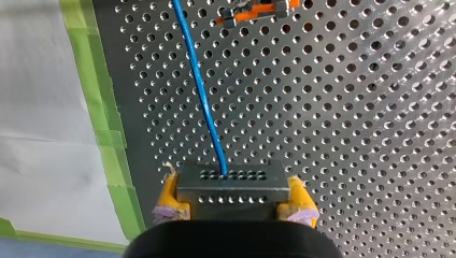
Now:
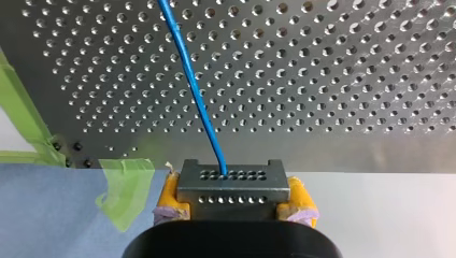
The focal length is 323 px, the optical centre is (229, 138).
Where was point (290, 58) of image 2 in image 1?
[348, 203]
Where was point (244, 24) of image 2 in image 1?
[314, 178]
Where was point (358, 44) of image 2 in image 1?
[403, 200]
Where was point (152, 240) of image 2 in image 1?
on the gripper
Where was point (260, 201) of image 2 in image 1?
moved
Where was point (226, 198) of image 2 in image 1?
moved
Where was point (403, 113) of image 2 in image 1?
[442, 251]
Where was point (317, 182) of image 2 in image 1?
out of view
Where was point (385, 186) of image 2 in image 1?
out of view
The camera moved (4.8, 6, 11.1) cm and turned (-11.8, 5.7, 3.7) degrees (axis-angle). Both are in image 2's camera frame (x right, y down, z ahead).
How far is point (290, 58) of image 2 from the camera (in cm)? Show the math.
Match in image 1: (348, 203)
Lens distortion: small
With the camera's turn undone = (348, 203) rotated by (11.8, -5.7, -3.7) degrees = (313, 128)
Parallax in y = 128 − 58 = 70 px
Pixels from centre = 128 − 138 = -10 px
Depth = (focal length × move down − pixels from centre × move ahead) / parallax = (323 × 6 − (-10) × 11.1) / 70 = (1938 − (-111)) / 70 = 2049 / 70 = 29.3 cm
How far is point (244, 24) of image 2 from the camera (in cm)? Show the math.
Match in image 1: (314, 178)
Lens distortion: small
With the camera's turn undone = (314, 178) rotated by (11.8, -5.7, -3.7) degrees = (280, 107)
Parallax in y = 107 − 24 = 83 px
Pixels from centre = 107 − 138 = -31 px
Depth = (focal length × move down − pixels from centre × move ahead) / parallax = (323 × 6 − (-31) × 11.1) / 83 = (1938 − (-344.1)) / 83 = 2282.1 / 83 = 27.5 cm
